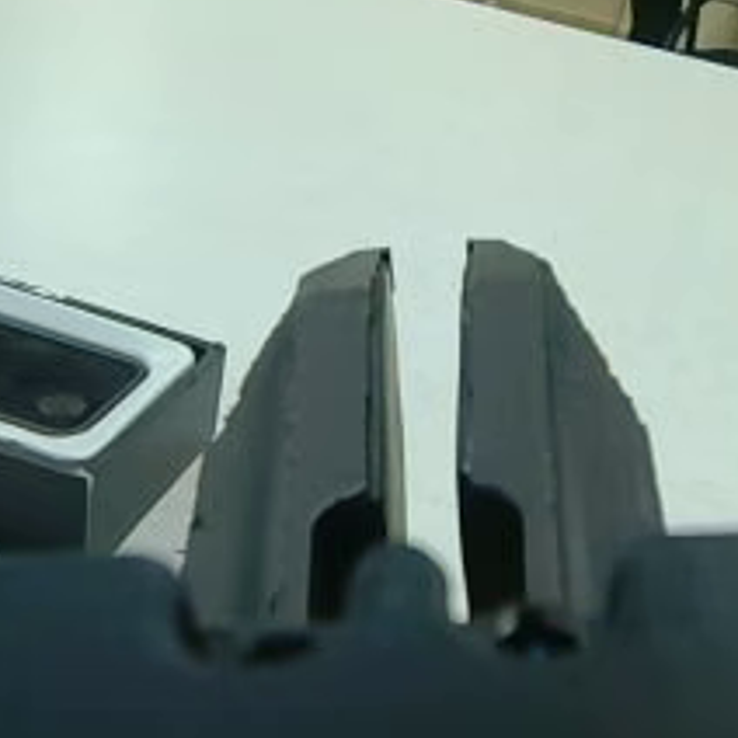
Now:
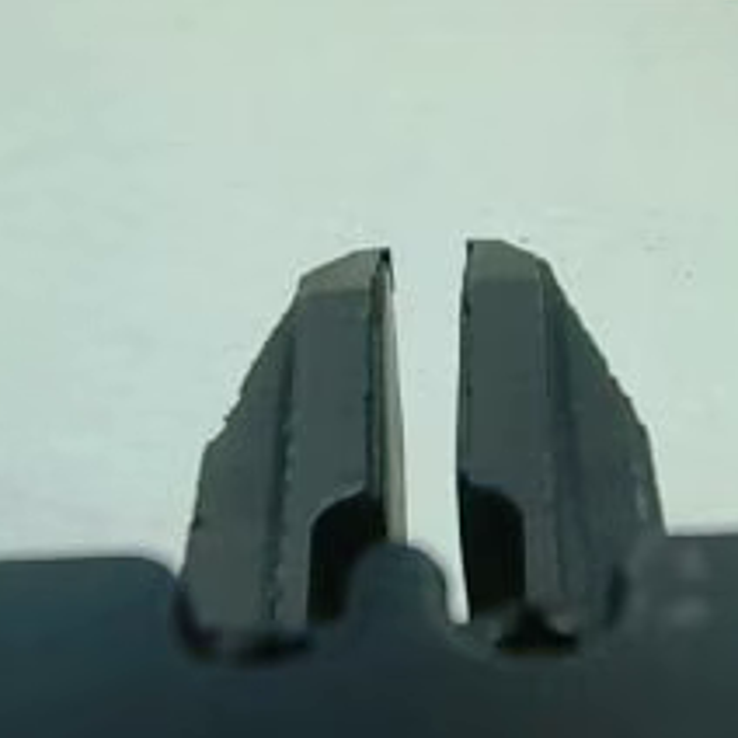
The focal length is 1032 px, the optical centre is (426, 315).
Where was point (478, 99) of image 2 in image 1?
out of view
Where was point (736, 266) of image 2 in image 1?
out of view
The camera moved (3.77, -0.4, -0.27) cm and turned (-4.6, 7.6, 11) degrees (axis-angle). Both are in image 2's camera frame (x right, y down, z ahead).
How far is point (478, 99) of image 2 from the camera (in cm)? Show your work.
Same point in image 1: out of view, so can't triangulate
Estimated depth: about 40.4 cm
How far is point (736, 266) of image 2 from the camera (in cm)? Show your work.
Same point in image 1: out of view, so can't triangulate
Estimated depth: about 29.6 cm
